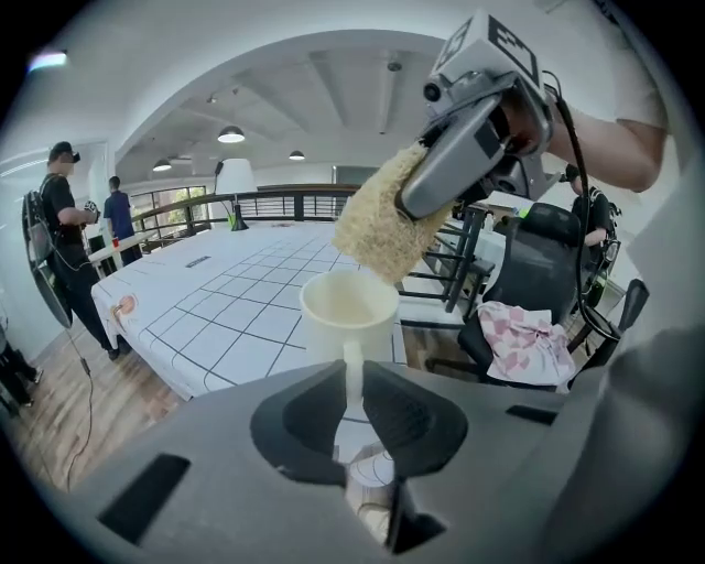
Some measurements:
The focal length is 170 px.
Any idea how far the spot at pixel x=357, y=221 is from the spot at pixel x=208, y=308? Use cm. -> Just about 30.1 centimeters.
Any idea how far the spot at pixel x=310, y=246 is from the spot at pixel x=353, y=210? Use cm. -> Just about 49.1 centimeters.
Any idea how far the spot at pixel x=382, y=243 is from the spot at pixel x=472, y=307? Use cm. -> Just about 95.6 centimeters.
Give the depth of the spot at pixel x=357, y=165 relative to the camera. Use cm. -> Estimated at 519.6 centimeters.
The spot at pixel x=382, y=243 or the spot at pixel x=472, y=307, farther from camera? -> Looks like the spot at pixel x=472, y=307.
